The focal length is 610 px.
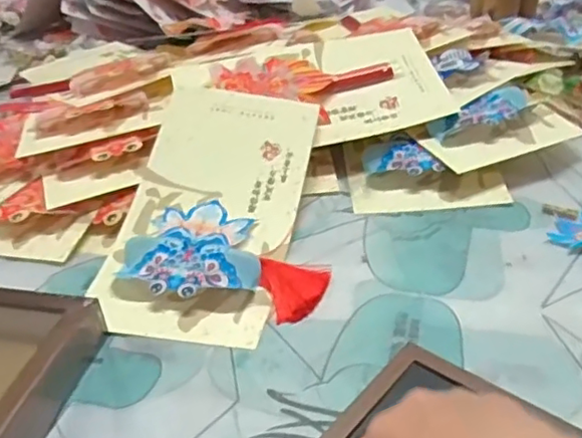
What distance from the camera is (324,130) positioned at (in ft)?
2.372

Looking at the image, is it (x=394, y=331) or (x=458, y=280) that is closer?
(x=394, y=331)

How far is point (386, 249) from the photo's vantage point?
24.19 inches

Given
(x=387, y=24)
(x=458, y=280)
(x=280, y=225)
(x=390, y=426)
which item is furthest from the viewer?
(x=387, y=24)

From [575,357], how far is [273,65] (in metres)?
0.476

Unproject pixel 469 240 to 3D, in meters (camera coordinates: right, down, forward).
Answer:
(0.181, 0.022, 0.622)

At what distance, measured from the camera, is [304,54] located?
2.621 ft

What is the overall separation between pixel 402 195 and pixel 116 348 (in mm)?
354

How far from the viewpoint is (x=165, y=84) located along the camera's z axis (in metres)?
0.793

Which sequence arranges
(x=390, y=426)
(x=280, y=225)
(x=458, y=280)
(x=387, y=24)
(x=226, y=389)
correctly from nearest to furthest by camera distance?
1. (x=390, y=426)
2. (x=226, y=389)
3. (x=458, y=280)
4. (x=280, y=225)
5. (x=387, y=24)

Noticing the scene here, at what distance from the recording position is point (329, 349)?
50.5 centimetres

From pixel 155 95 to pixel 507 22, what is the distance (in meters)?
0.556

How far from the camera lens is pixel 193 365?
0.498 m

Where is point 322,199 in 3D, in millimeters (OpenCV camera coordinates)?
(36, -22, 694)

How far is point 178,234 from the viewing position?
23.56 inches

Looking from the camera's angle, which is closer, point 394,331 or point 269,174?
point 394,331

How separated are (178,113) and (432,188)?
307mm

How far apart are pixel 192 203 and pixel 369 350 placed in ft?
0.850

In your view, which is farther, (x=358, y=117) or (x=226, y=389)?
(x=358, y=117)

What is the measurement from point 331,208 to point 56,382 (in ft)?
1.121

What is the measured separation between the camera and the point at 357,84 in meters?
0.769

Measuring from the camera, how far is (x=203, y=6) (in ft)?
3.564

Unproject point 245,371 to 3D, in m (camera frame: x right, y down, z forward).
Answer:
(-0.037, 0.122, 0.490)
